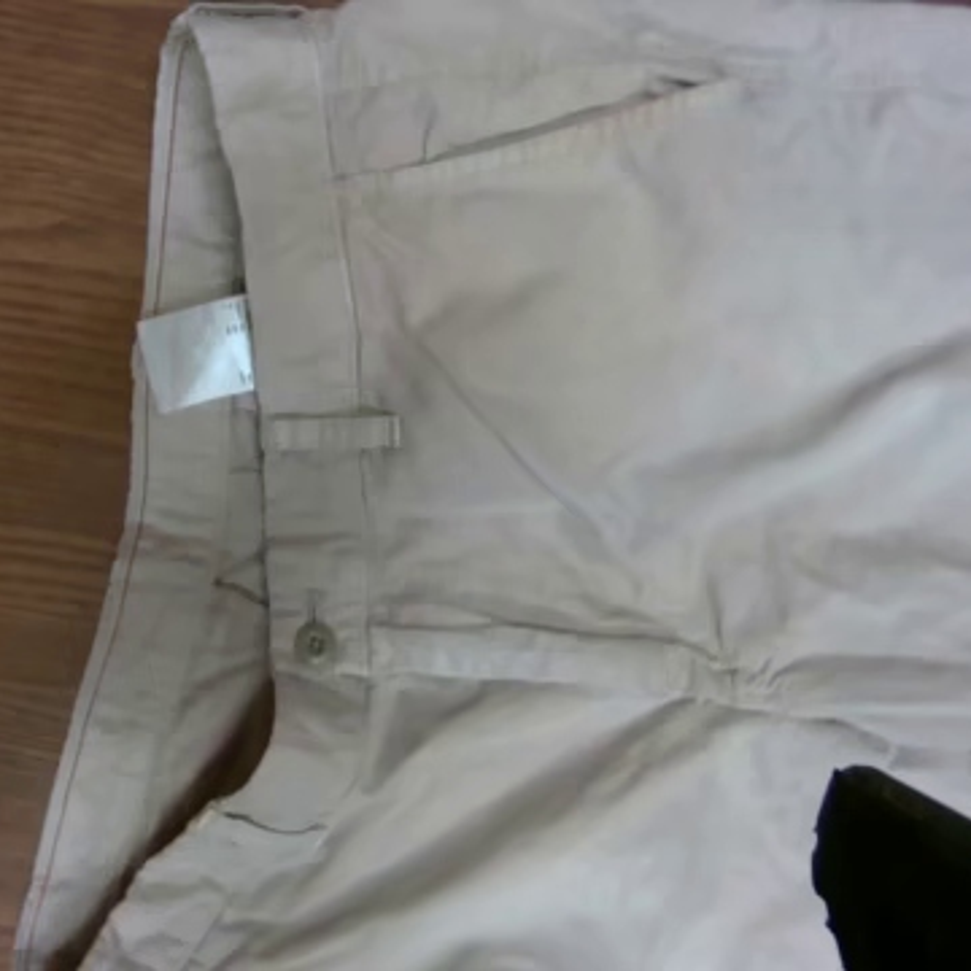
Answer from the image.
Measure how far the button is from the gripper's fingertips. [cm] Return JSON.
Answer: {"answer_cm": 27.7}
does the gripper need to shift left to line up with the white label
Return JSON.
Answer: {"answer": true}
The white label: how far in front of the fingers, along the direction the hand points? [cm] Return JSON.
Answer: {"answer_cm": 26.6}
